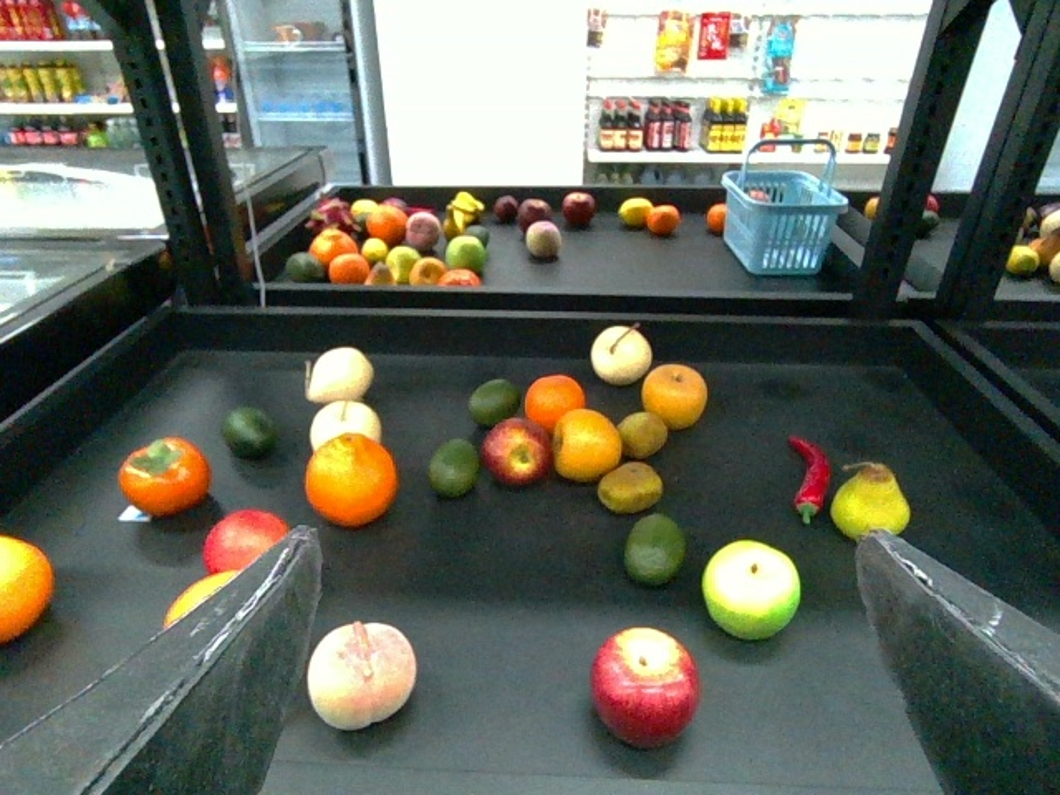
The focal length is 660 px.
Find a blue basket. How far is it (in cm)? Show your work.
Position in the image: (779, 236)
Edges: (727, 207), (847, 207)
Size in the image = 847 − 727 = 120 px
Physical size ≈ 24.5 cm
Distance = focal length × physical size ÷ size in the image = 660 × 24.5 ÷ 120 = 134.8 cm
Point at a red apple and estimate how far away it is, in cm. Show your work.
Position in the image: (646, 678)
Edges: (645, 628), (645, 747)
Size in the image = 747 − 628 = 119 px
Physical size ≈ 8.5 cm
Distance = focal length × physical size ÷ size in the image = 660 × 8.5 ÷ 119 = 47.1 cm
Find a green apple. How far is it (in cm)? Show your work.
Position in the image: (752, 592)
Edges: (751, 540), (751, 640)
Size in the image = 640 − 540 = 100 px
Physical size ≈ 8.7 cm
Distance = focal length × physical size ÷ size in the image = 660 × 8.7 ÷ 100 = 57.4 cm
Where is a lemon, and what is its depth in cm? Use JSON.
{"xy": [635, 211], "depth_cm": 165.5}
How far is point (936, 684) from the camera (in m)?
0.083
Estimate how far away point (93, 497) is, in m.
0.760
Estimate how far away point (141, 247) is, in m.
1.041
